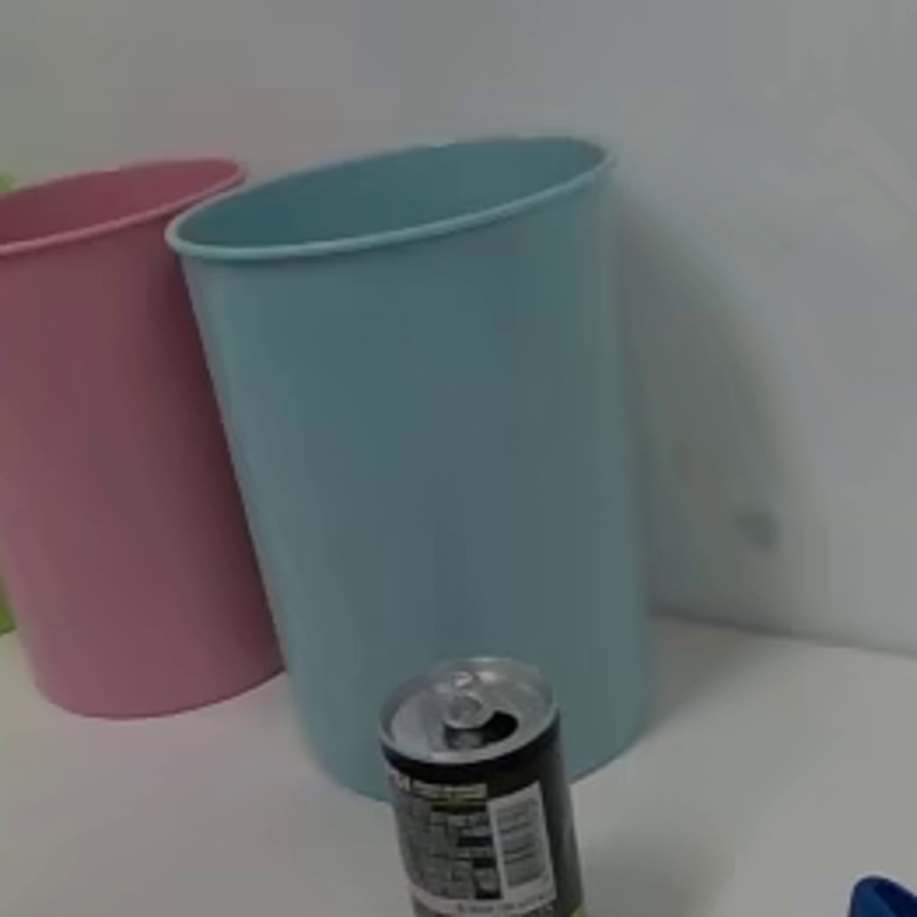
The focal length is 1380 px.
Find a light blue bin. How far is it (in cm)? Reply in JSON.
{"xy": [421, 407], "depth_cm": 45.2}
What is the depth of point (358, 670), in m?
0.51
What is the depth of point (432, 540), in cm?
47.5
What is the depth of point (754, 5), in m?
0.49
